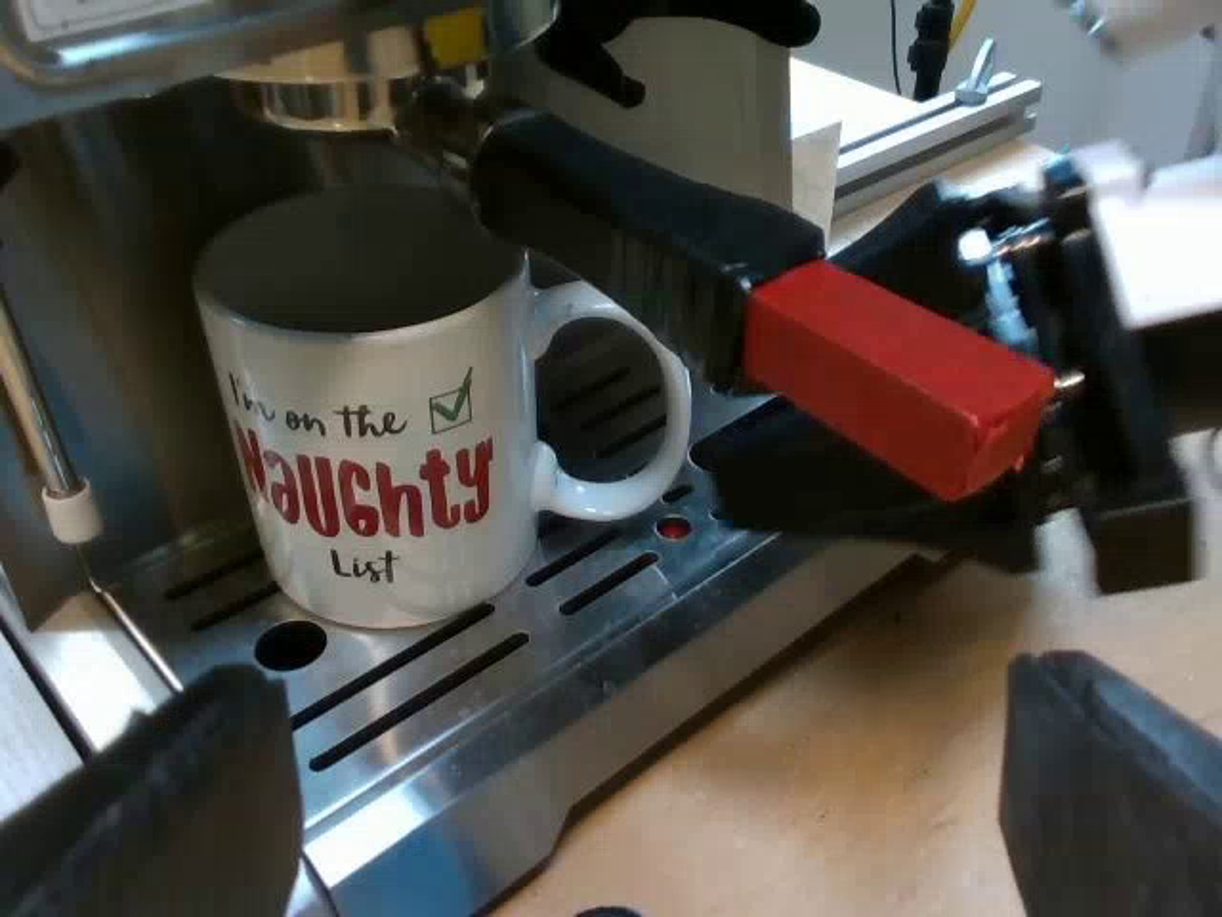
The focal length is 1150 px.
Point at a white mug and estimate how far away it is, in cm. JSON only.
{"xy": [379, 333], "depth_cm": 26.1}
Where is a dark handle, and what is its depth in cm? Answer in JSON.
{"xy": [673, 247], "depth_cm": 19.3}
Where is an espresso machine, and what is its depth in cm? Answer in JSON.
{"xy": [451, 740], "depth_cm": 28.8}
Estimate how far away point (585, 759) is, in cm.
30.7
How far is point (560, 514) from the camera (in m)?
0.353
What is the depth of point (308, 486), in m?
0.287
